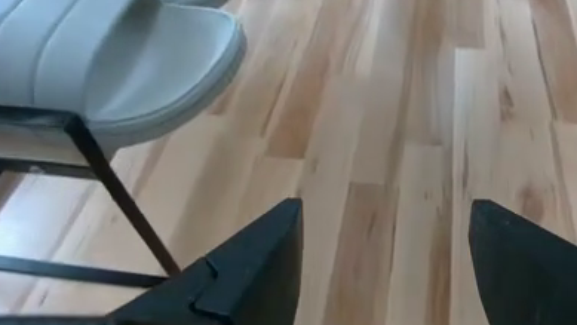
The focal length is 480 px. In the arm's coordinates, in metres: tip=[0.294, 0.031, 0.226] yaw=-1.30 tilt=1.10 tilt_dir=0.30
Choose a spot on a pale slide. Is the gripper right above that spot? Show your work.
Pale slide: at (67, 40)
Where the gripper would land: below the picture
Offset right in the picture ≈ -0.152 m
Offset up in the picture ≈ 0.133 m
Picture right, in the arm's axes = (cos(yaw), sin(yaw)) = (cos(-1.30), sin(-1.30)) = (0.267, -0.964)
Picture up, in the arm's axes = (-sin(yaw), cos(yaw)) = (0.964, 0.267)
Move = offset right × picture right + offset up × picture up = -0.152 × (0.267, -0.964) + 0.133 × (0.964, 0.267) = (0.088, 0.182) m
Target = tip + move = (0.294, 0.031) + (0.088, 0.182) = (0.382, 0.213) m
Distance to move = √(0.088² + 0.182²) = 0.202 m
Lined up (within 0.02 m)? 0.202 ≥ 0.02, so no
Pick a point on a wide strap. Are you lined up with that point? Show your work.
Wide strap: at (37, 46)
Where the gripper would land: below the picture
Offset right in the picture ≈ -0.164 m
Offset up in the picture ≈ 0.128 m
Picture right, in the arm's axes = (cos(yaw), sin(yaw)) = (cos(-1.30), sin(-1.30)) = (0.267, -0.964)
Picture up, in the arm's axes = (-sin(yaw), cos(yaw)) = (0.964, 0.267)
Move = offset right × picture right + offset up × picture up = -0.164 × (0.267, -0.964) + 0.128 × (0.964, 0.267) = (0.080, 0.192) m
Target = tip + move = (0.294, 0.031) + (0.080, 0.192) = (0.374, 0.223) m
Distance to move = √(0.080² + 0.192²) = 0.208 m
Lined up (within 0.02 m)? 0.208 ≥ 0.02, so no
